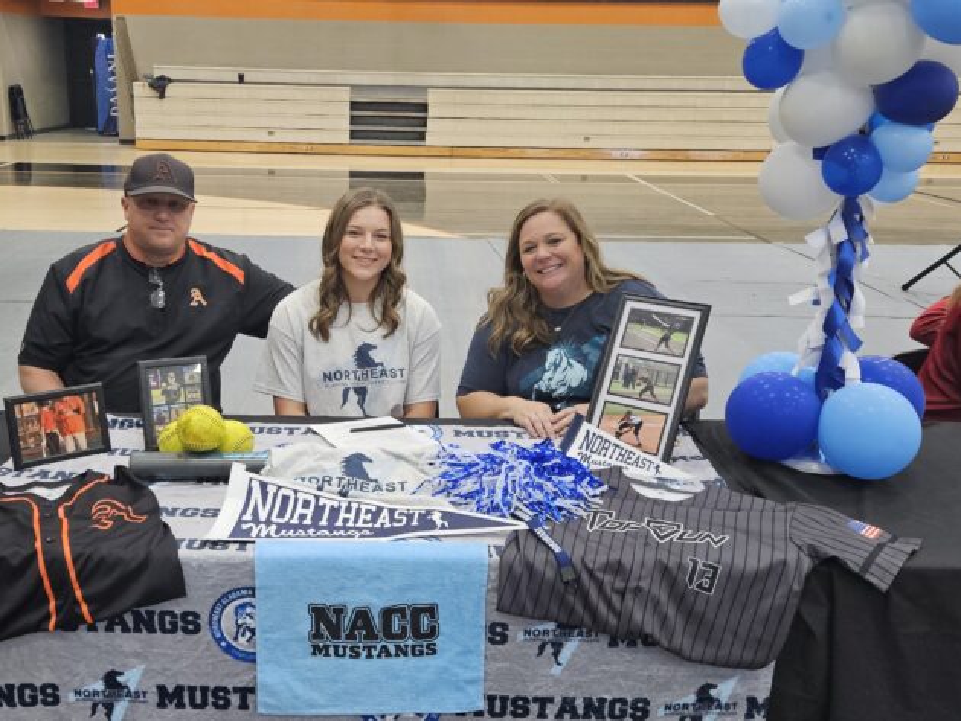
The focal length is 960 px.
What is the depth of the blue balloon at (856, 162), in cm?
199.4
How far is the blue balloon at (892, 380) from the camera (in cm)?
219.9
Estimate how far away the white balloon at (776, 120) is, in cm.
218.9
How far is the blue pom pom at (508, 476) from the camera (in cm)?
190.6
